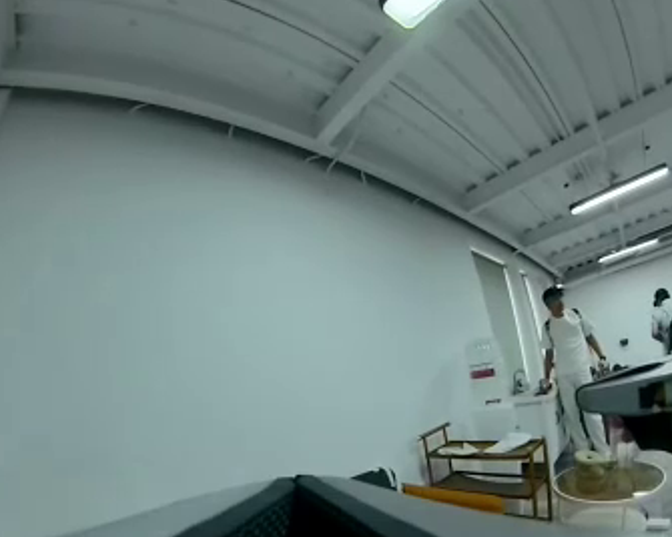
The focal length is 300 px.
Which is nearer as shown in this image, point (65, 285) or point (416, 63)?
point (65, 285)

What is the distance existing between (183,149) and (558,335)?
3242 millimetres

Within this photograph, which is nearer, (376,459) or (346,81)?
(376,459)

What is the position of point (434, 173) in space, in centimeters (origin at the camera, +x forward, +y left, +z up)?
(284.0, -91.0, 89.2)

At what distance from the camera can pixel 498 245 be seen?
411.7 centimetres

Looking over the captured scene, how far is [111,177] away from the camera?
4.079 ft

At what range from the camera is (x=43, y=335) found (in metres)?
0.804

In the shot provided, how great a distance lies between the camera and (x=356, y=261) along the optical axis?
2.046 metres

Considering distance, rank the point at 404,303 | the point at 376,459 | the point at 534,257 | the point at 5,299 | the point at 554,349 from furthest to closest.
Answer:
the point at 534,257, the point at 554,349, the point at 404,303, the point at 376,459, the point at 5,299

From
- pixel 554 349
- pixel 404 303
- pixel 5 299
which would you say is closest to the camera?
pixel 5 299

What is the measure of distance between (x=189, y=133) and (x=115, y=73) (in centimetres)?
53.3

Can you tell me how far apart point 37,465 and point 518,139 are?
369.4 cm

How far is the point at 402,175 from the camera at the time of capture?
2.531 meters

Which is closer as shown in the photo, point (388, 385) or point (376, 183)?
point (388, 385)

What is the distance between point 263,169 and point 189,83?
66.9 centimetres

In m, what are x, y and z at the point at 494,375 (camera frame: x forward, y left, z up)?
(1.992, -1.150, -0.714)

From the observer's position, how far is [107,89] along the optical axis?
1250 millimetres

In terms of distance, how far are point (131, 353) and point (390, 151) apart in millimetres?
2331

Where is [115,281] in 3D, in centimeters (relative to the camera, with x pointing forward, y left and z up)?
(107.3, 91.5, -2.0)

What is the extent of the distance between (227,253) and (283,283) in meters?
0.337

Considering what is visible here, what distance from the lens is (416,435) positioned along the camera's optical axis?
1774mm

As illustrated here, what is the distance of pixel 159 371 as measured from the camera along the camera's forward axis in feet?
3.398

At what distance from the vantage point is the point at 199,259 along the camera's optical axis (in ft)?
4.466
